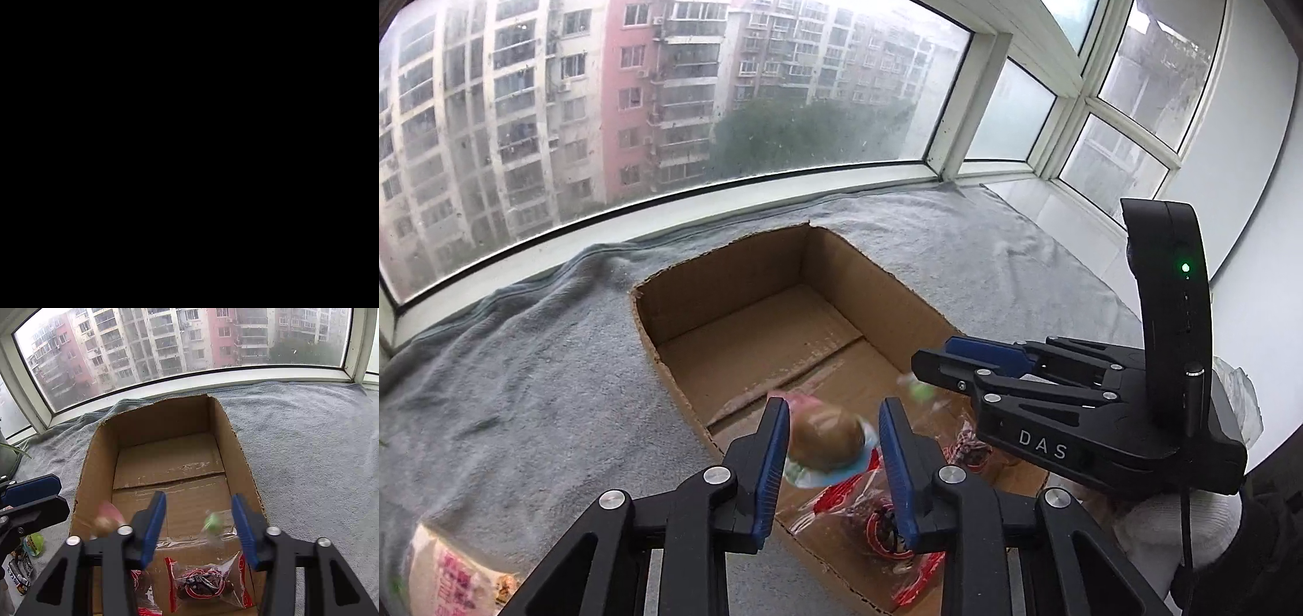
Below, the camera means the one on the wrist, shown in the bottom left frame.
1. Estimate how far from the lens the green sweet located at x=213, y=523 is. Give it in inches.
7.1 inches
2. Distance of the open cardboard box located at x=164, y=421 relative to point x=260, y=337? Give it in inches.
10.7 inches
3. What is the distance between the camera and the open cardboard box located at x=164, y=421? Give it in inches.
9.7 inches
